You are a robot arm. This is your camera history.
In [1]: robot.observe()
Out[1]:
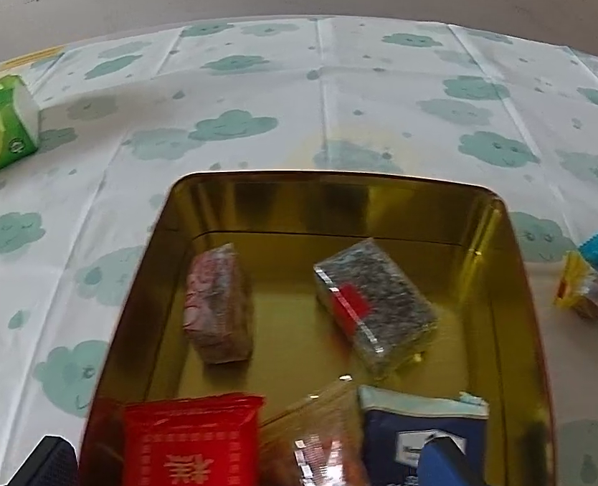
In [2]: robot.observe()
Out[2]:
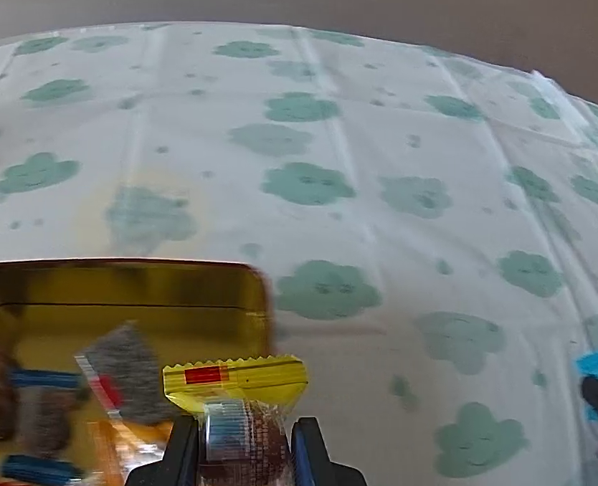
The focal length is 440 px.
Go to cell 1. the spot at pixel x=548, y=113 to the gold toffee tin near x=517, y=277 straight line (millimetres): 271
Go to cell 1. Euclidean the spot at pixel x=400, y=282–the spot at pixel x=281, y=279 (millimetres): 69
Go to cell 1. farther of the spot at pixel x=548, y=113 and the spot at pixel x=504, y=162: spot at pixel x=548, y=113
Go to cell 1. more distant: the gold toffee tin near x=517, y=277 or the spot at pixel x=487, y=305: spot at pixel x=487, y=305
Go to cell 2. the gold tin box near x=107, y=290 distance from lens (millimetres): 228
